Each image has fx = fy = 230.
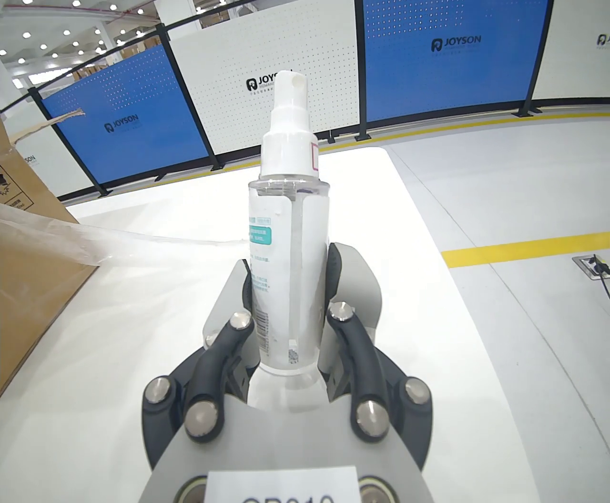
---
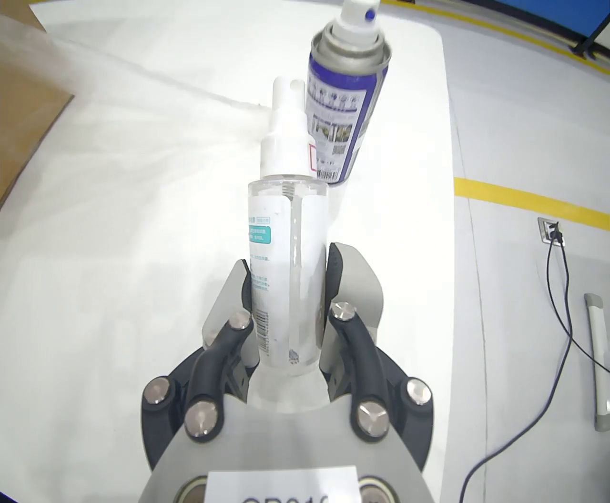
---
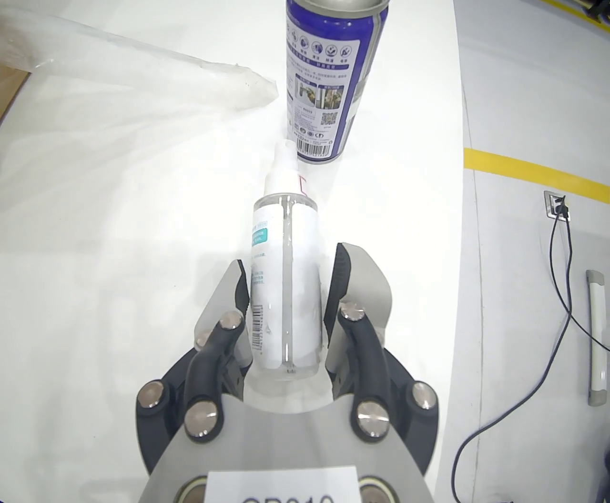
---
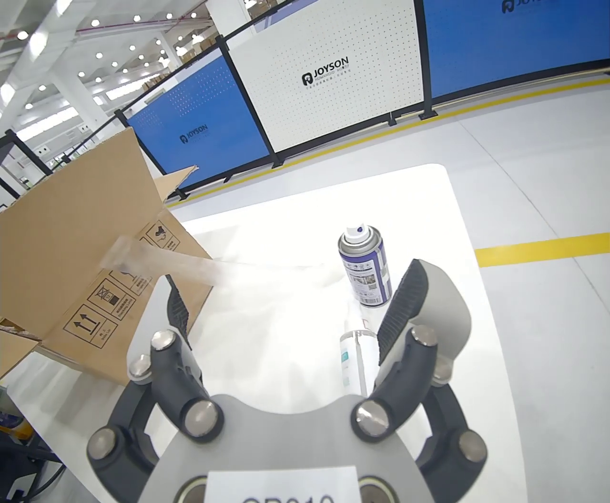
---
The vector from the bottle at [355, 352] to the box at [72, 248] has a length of 31.0 centimetres.
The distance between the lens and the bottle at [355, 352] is 20.3 centimetres.
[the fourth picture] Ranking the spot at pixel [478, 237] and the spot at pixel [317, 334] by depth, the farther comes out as the spot at pixel [478, 237].
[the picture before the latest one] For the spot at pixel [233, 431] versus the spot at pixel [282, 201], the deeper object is the spot at pixel [282, 201].
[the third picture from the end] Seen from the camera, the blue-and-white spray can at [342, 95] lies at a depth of 11.9 centimetres.
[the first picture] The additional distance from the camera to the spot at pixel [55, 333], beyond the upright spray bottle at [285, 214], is 13.1 centimetres.
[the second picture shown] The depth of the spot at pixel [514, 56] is 137.7 centimetres.
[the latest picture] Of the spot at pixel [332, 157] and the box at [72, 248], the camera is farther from the spot at pixel [332, 157].
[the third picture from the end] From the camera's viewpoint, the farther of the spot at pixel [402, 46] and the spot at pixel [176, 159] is the spot at pixel [402, 46].
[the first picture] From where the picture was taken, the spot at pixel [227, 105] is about 202.6 centimetres away.
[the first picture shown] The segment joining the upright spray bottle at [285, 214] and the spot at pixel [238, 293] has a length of 3.9 centimetres.
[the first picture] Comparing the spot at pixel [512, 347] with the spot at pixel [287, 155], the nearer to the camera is the spot at pixel [287, 155].
